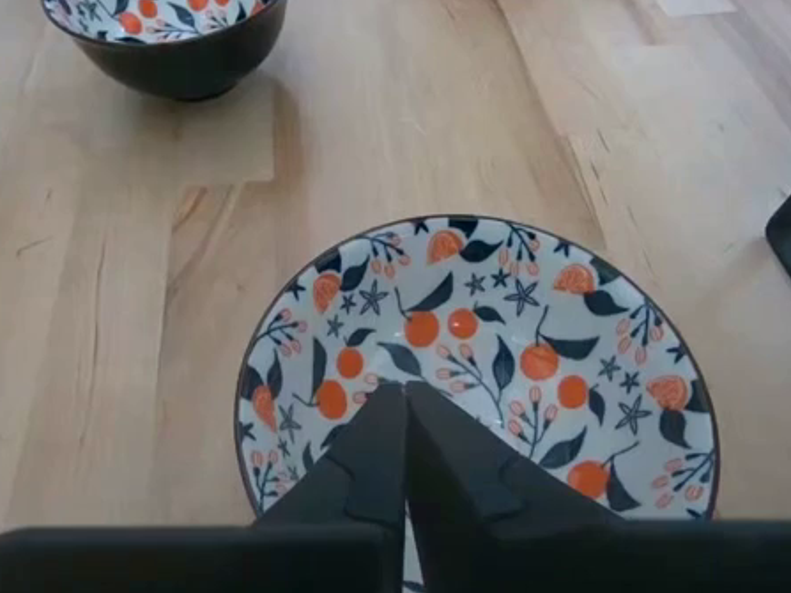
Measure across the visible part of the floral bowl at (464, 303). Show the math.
Physical size ≈ 11.8 cm
Opposite edges: (245, 362), (698, 369)
Size in the image = √((698 - 245)² + (369 - 362)²) = 453 px
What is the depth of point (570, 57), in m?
0.313
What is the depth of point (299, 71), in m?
0.315
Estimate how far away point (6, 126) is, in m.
0.300
